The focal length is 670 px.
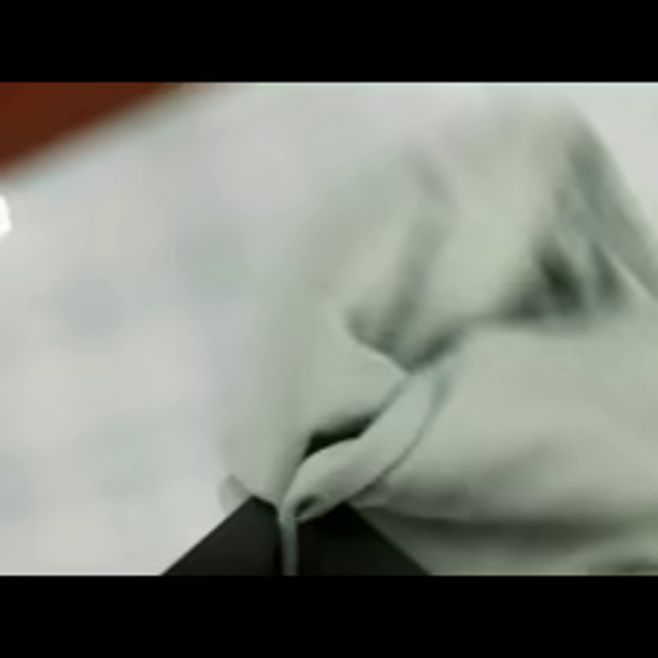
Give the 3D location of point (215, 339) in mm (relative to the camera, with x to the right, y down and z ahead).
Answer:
(-35, -14, 339)

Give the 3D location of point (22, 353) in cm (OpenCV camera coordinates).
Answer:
(-14.6, -0.7, 37.4)

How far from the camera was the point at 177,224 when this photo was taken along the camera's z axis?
34.7 centimetres

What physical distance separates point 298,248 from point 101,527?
17.7cm

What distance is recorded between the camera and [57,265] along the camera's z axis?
0.369m

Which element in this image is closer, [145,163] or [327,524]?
[327,524]

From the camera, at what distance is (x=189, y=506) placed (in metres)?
0.338

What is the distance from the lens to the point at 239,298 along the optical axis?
337mm

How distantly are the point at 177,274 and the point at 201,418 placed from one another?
0.075 meters

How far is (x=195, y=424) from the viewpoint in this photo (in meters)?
0.340

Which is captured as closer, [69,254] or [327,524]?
[327,524]

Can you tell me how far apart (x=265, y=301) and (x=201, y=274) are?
0.122ft

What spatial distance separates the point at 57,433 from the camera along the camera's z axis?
1.198ft

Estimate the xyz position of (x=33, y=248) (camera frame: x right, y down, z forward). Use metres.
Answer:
(-0.140, -0.066, 0.374)

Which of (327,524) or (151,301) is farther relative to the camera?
(151,301)

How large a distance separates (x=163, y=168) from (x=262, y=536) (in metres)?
0.251

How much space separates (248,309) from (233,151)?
3.20 inches

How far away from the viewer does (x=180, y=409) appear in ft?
1.127

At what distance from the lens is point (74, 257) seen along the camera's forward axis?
366 millimetres

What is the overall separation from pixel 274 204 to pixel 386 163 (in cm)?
5.8

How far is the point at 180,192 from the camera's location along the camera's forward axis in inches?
13.66
